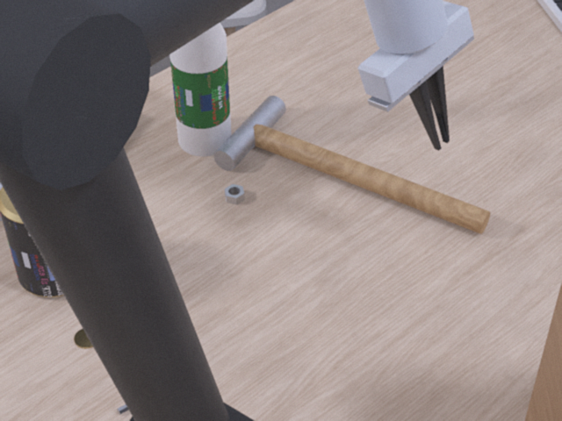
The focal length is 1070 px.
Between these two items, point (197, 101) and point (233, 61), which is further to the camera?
point (233, 61)

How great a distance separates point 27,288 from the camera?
1040 mm

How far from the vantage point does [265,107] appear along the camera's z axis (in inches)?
47.49

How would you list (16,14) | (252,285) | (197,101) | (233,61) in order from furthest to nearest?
(233,61) > (197,101) > (252,285) > (16,14)

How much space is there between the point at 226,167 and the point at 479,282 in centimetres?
30.1

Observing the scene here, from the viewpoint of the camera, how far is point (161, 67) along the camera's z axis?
8.782 ft

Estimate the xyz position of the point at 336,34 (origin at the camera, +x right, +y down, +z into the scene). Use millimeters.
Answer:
(70, -221, 1349)

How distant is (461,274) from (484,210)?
0.244ft

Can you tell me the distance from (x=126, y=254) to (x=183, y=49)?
589 millimetres

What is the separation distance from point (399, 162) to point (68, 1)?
0.78 m

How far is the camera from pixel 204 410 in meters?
0.69

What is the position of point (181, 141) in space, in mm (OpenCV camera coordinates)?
(-110, -76, 1190)

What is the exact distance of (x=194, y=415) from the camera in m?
0.68

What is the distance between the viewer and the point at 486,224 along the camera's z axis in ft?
3.60

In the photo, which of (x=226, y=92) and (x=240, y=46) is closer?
(x=226, y=92)

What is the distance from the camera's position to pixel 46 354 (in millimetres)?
995

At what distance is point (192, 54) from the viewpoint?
3.579 feet
